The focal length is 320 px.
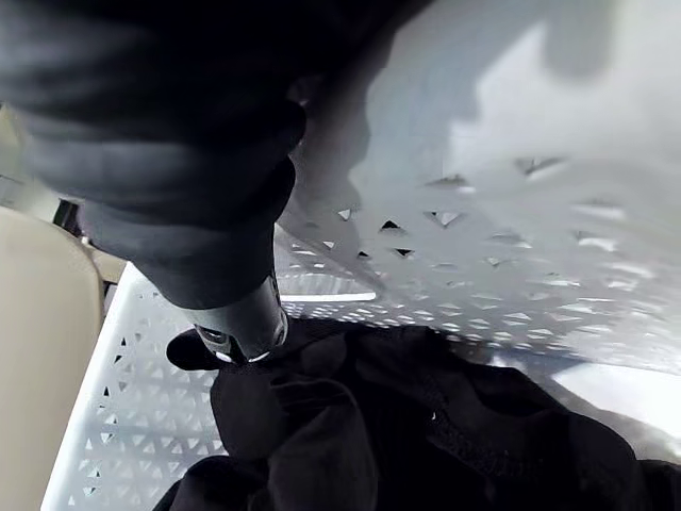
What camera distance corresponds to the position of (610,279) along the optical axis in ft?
0.200

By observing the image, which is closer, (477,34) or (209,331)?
(477,34)

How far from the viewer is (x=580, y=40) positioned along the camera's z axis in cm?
2.8

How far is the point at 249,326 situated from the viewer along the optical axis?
0.081 meters

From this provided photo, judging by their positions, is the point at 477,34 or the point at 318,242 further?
the point at 318,242

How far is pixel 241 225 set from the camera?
0.181 feet

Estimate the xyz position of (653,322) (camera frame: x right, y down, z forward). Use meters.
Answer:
(0.078, 0.013, 0.077)

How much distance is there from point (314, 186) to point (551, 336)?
0.392 ft

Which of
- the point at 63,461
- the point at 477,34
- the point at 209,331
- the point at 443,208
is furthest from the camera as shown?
the point at 63,461

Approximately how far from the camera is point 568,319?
0.098 meters

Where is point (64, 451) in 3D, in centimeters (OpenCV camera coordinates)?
(-14.3, 9.8, 16.9)

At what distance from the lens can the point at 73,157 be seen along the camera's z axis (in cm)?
4.4

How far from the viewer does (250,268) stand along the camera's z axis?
0.066 m

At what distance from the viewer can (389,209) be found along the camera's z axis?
0.060 meters

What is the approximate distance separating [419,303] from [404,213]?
79 millimetres

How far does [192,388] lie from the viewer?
8.27 inches

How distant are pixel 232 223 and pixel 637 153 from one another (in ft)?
0.180

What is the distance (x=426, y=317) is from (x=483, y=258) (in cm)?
8.3

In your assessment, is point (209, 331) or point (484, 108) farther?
point (209, 331)

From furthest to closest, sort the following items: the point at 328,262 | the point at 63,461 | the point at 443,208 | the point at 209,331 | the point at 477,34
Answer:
the point at 63,461, the point at 328,262, the point at 209,331, the point at 443,208, the point at 477,34

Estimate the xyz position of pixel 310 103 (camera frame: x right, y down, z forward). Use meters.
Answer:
(-0.003, -0.025, 0.049)

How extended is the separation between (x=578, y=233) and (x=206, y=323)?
0.074 m

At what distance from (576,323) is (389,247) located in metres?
0.067
